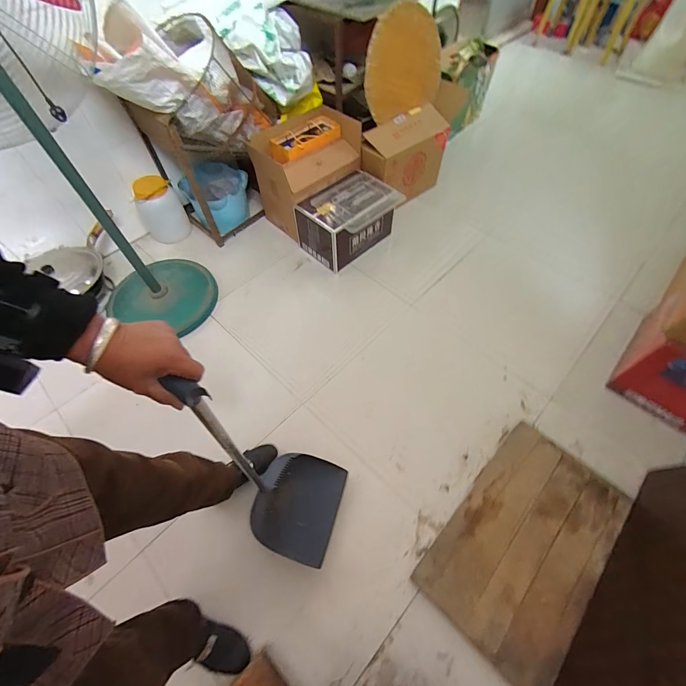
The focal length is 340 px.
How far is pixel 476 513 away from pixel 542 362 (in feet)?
2.089

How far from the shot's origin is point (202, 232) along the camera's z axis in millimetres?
1721

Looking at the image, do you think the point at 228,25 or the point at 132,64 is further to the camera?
the point at 228,25

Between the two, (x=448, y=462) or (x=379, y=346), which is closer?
(x=448, y=462)

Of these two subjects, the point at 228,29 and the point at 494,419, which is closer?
the point at 494,419

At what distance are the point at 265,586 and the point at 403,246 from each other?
1.423 m

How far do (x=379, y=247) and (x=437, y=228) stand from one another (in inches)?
13.25

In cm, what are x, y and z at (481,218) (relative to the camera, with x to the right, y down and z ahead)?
(70.6, -63.5, 171.0)

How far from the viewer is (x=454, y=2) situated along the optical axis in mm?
2016

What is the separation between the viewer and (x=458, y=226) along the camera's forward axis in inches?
67.15

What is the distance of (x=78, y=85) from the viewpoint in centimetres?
100.3

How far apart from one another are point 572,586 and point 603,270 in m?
1.265

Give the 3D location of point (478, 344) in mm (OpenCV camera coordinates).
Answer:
(522, 6, 1299)

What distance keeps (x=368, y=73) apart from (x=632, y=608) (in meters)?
1.927

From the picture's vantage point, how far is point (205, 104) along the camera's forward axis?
1199 mm

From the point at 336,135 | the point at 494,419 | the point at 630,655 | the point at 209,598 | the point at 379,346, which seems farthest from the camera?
the point at 336,135

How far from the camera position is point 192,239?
1.718 m

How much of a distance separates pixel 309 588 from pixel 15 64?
1515 mm

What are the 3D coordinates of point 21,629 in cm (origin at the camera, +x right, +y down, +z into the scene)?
(-27.4, 24.4, 28.7)

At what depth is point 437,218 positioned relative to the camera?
1.716m

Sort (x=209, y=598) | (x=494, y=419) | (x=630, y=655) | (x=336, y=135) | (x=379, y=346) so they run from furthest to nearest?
(x=336, y=135), (x=379, y=346), (x=494, y=419), (x=209, y=598), (x=630, y=655)

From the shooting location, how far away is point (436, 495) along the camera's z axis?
1010mm

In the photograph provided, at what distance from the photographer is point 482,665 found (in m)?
0.782
